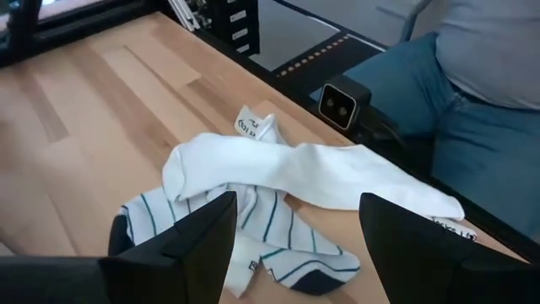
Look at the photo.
If we drive the gripper forward 0.06 meters, do the fingertips go past the point where they'd be even with the plain white sock near (337, 181)?
(a) No
(b) Yes
Answer: a
What lateral direction should the gripper take to retreat from the plain white sock near (337, 181)?
(a) right
(b) left
Answer: b
in this photo, which way does the paper tag near (251, 125) have to slide to end up at the plain white sock near (337, 181): right or left?
(a) left
(b) right
Answer: b
To get the plain white sock near (337, 181) onto the paper tag near (251, 125), is the required image direction down or up?
(a) down
(b) up
Answer: b
Would the fingertips stop short of being level with the paper tag near (251, 125) if the gripper moved 0.42 meters the way it points?
(a) No
(b) Yes
Answer: a
